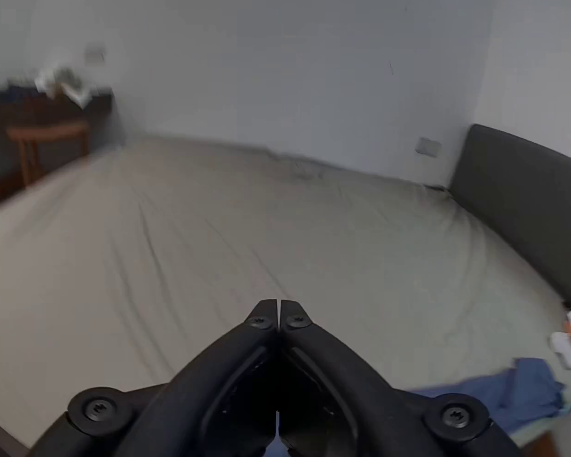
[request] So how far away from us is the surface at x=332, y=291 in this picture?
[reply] Depth: 57.6 centimeters.
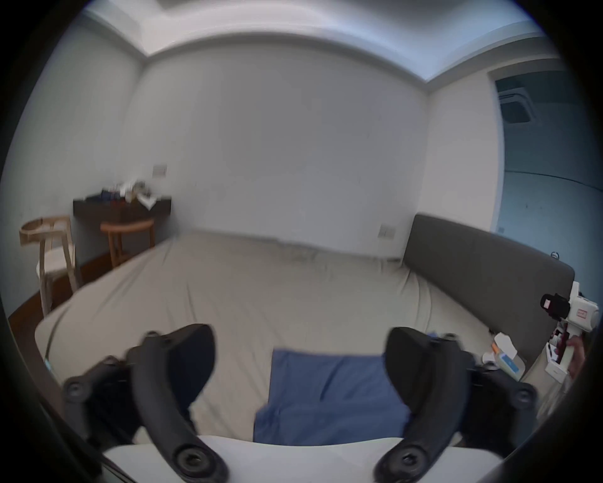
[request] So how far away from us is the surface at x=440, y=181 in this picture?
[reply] Depth: 121.3 centimeters.
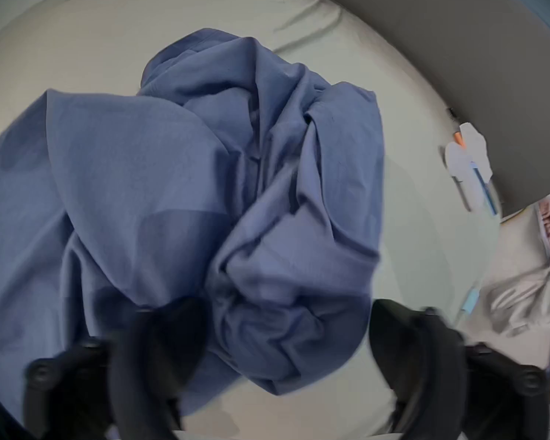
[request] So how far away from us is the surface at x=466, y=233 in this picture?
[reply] Depth: 24.3 centimeters.
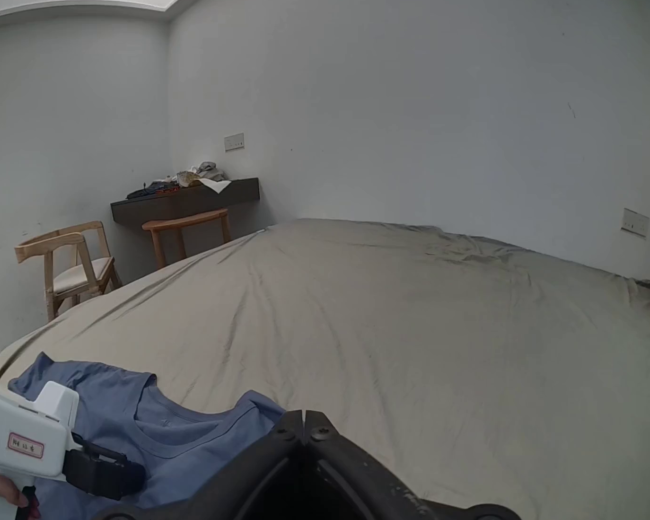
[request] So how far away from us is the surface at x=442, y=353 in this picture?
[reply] Depth: 39.0 centimeters.
